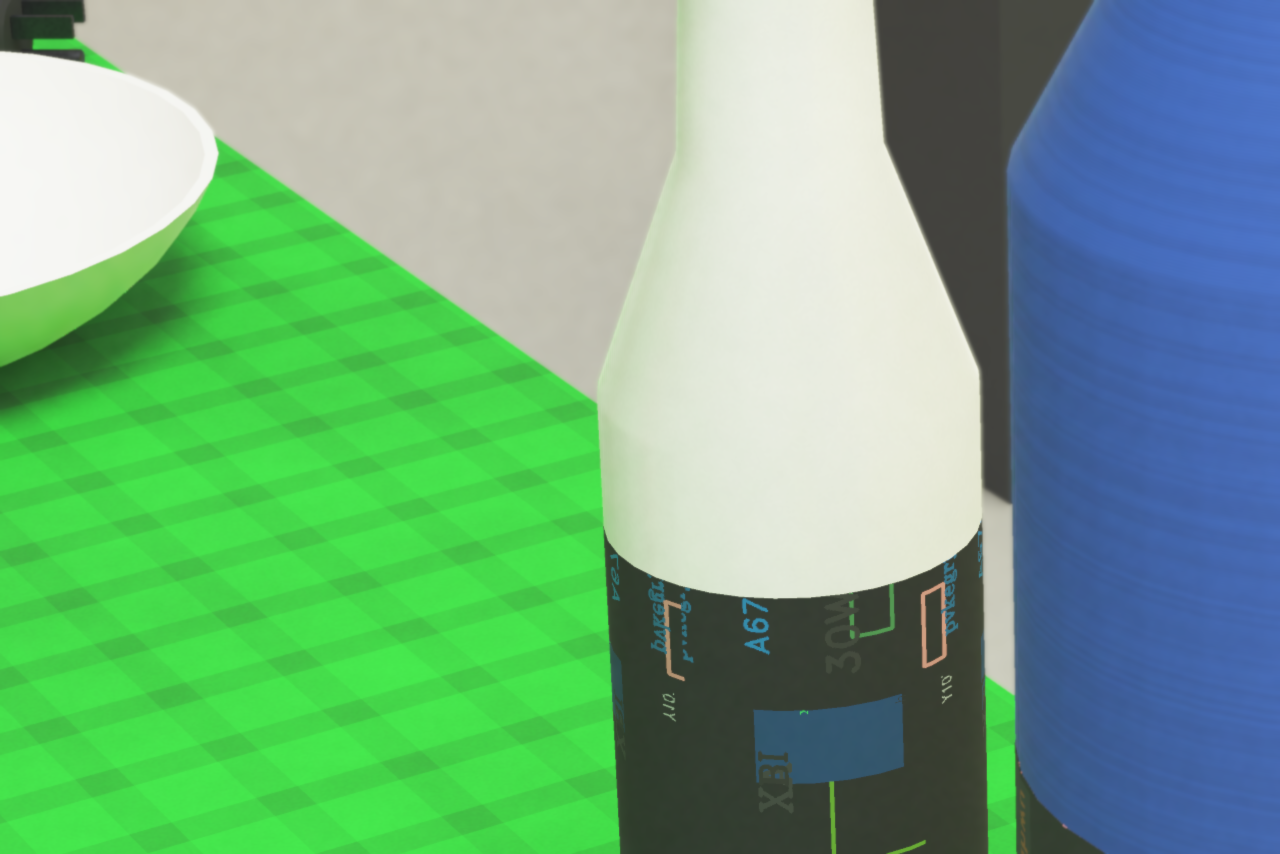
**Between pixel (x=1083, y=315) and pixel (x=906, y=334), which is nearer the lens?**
In the comparison between pixel (x=906, y=334) and pixel (x=1083, y=315), the closer to the camera is pixel (x=1083, y=315).

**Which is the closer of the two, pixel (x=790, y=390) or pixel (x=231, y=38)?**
In the comparison between pixel (x=790, y=390) and pixel (x=231, y=38), the closer to the camera is pixel (x=790, y=390).

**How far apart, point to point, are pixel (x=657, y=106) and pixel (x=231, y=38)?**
Taking depth into account, pixel (x=657, y=106) and pixel (x=231, y=38) are 1.3 ft apart.

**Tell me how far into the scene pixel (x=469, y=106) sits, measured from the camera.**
The depth of pixel (x=469, y=106) is 12.7 ft.

